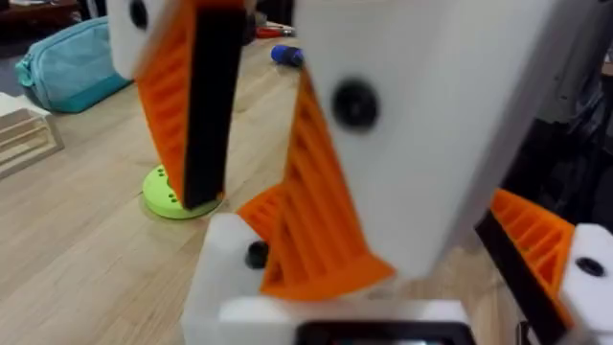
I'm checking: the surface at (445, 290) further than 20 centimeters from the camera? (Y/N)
Y

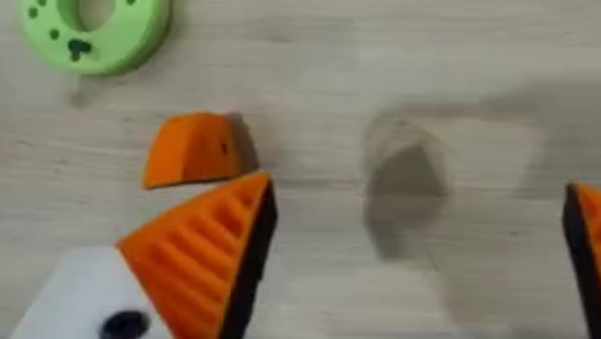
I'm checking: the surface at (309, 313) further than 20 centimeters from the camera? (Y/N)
Y

